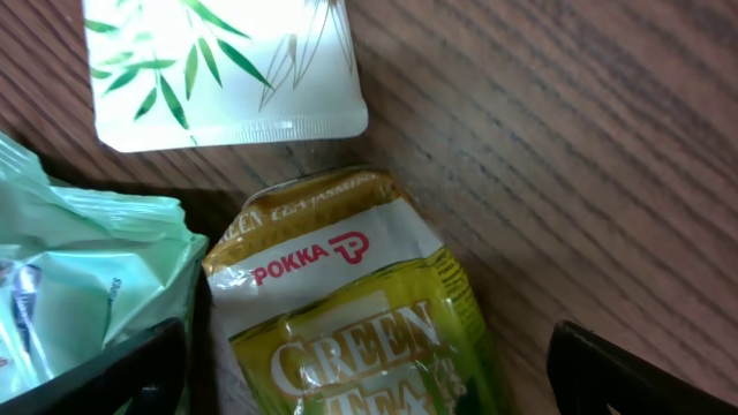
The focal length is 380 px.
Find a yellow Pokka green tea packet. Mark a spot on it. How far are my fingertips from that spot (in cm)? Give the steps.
Where the fingertips would meet: pixel (365, 343), depth ~ 9.5 cm
Yellow Pokka green tea packet: pixel (352, 321), depth ~ 9.0 cm
Forward = object depth - fingertip depth = 9.0 - 9.5 = -0.5 cm
Right of the fingertips ~ -0.3 cm
Down from the fingertips ~ -0.7 cm
Distance = sqrt(forward**2 + right**2 + down**2) = sqrt((-0.5)**2 + (-0.3)**2 + (-0.7)**2) = 0.9 cm
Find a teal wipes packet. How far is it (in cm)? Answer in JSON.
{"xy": [100, 249], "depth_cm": 9.3}
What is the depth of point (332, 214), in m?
0.090
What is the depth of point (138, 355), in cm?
7.7
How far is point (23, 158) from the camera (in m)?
0.105
